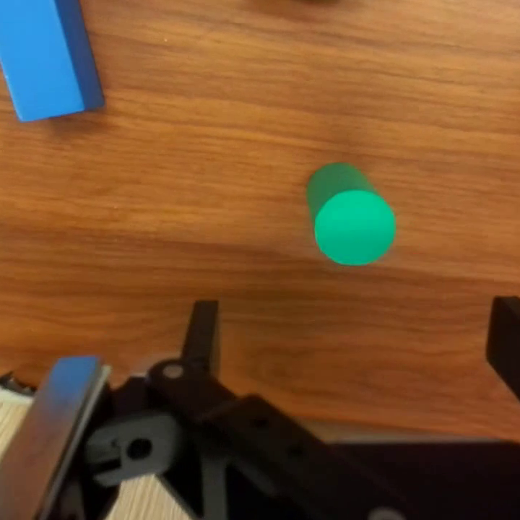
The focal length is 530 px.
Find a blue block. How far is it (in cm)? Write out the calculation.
Pixel: (41, 58)
Opposite edges: (1, 64), (89, 41)
Size in the image = sqrt((89 - 1)^2 + (64 - 41)^2) = 91 px
Physical size: about 3.7 cm
Distance from the camera = focal length * physical size / size in the image = 530 * 3.7 / 91 = 21.5 cm
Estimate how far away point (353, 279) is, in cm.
26.3
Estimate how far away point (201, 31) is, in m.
0.227
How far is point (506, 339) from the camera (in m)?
0.153
